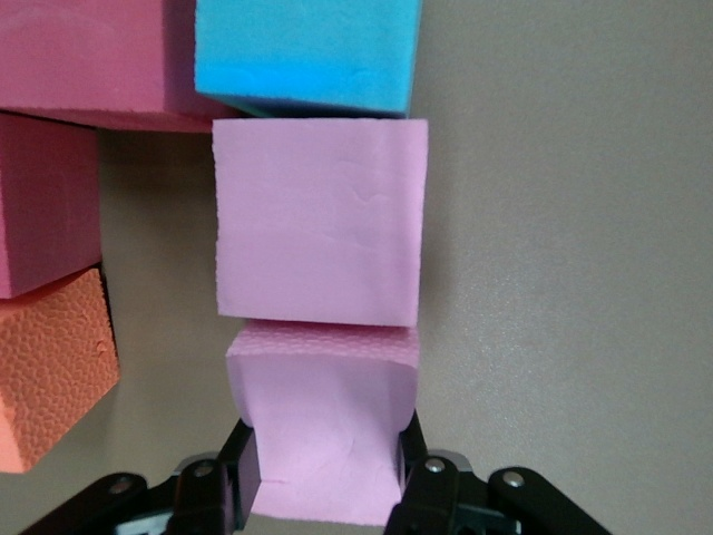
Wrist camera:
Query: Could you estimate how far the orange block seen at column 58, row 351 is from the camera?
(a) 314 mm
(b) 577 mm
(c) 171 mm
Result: c
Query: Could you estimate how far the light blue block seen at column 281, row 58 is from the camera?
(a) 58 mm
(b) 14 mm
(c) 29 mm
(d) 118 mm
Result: d
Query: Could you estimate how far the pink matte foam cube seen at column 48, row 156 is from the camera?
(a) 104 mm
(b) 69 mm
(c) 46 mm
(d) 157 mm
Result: d
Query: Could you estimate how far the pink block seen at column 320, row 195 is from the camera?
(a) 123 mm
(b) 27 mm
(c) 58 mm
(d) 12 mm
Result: a
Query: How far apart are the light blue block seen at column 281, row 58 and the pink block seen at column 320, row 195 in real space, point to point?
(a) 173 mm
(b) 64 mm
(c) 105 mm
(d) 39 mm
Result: d
